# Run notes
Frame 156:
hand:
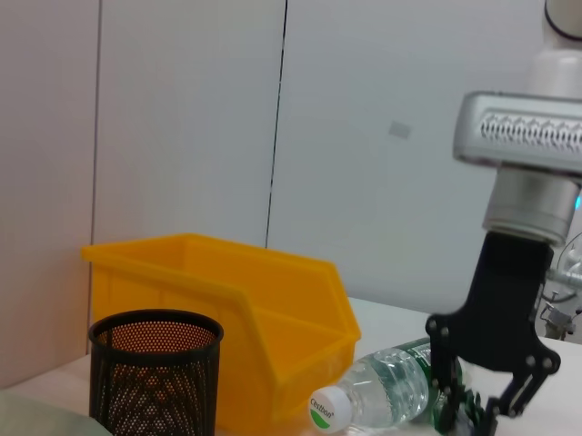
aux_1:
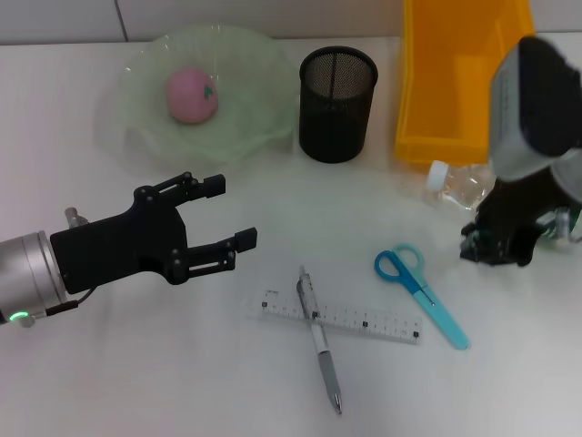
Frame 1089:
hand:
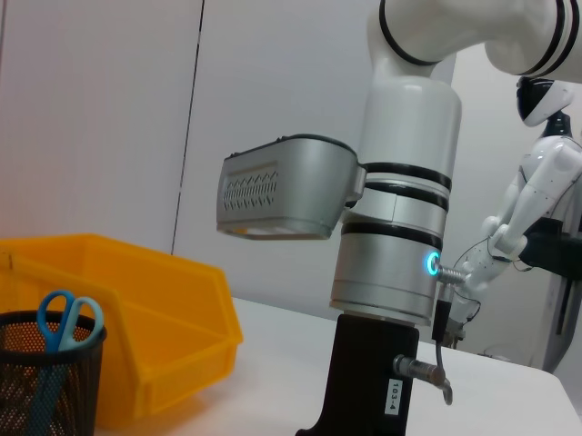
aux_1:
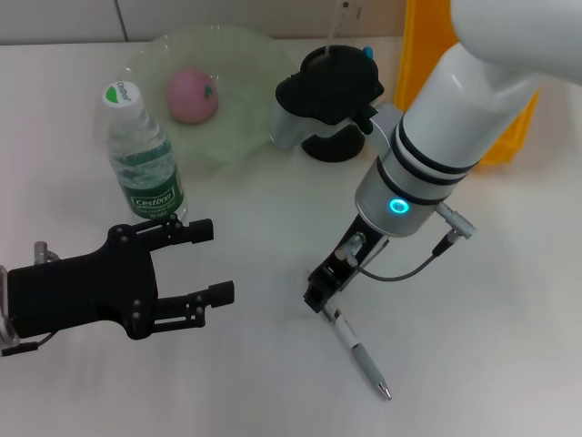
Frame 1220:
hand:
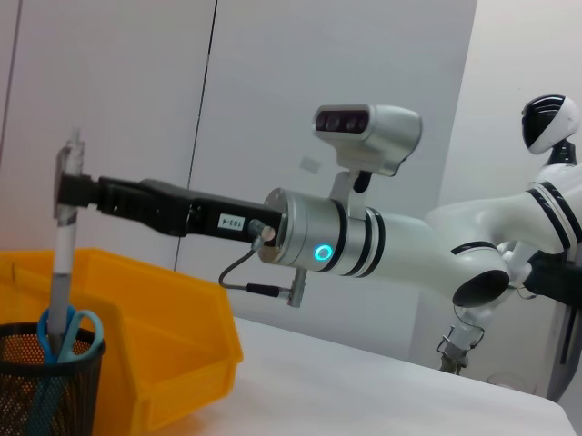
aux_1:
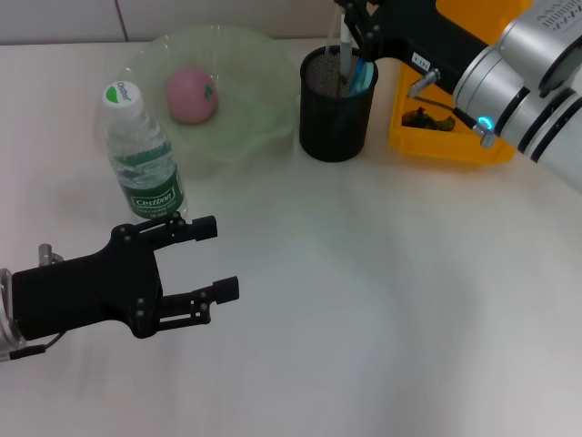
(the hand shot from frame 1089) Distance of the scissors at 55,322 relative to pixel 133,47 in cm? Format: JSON {"value_cm": 41.7}
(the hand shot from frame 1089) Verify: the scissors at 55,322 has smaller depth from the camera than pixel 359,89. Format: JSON {"value": true}
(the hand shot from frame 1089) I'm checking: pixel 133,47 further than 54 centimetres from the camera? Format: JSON {"value": true}
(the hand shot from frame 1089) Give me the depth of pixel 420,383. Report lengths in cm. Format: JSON {"value_cm": 63.8}
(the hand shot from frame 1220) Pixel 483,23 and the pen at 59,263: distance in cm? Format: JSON {"value_cm": 239.9}
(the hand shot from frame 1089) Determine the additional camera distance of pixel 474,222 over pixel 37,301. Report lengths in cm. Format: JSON {"value_cm": 191.5}
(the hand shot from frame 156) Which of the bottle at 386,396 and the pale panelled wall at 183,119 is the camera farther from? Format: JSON {"value": "pale panelled wall"}
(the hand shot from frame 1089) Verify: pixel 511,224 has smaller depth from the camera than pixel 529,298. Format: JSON {"value": true}
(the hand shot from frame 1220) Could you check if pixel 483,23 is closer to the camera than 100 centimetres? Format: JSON {"value": false}
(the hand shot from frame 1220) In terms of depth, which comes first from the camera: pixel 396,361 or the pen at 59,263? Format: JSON {"value": "pen at 59,263"}
